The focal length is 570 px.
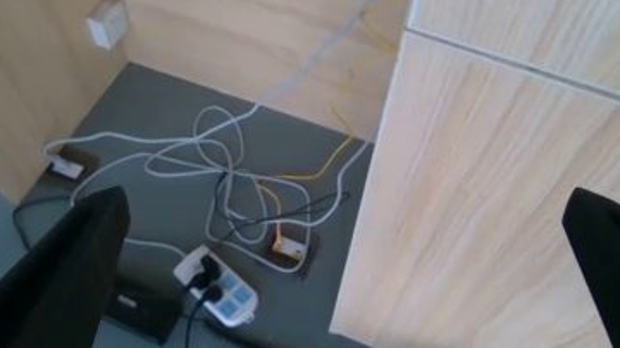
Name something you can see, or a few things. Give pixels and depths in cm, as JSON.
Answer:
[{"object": "drawer fronts", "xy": [586, 167], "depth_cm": 46.4}, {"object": "power strip", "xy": [235, 302], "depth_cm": 99.7}]

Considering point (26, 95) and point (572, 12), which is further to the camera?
point (26, 95)

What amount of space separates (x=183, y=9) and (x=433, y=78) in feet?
2.514

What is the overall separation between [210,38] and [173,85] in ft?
0.540

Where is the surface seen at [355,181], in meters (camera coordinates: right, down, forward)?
(0.093, 0.016, 1.153)

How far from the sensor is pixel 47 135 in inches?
43.69

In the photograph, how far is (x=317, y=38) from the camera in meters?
1.034

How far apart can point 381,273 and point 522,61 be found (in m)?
0.380

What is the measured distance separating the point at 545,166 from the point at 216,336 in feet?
2.240

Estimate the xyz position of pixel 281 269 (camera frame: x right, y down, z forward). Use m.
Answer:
(-0.051, 0.177, 1.053)

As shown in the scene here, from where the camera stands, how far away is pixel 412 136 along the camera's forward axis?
0.512 metres

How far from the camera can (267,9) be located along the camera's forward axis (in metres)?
1.029

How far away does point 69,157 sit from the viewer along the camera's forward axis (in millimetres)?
1135

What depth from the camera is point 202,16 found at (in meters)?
1.096

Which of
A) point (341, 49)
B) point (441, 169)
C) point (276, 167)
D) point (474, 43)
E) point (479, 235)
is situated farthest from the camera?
point (276, 167)

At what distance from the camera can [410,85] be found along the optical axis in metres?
0.466

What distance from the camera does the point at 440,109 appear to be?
47.4 centimetres
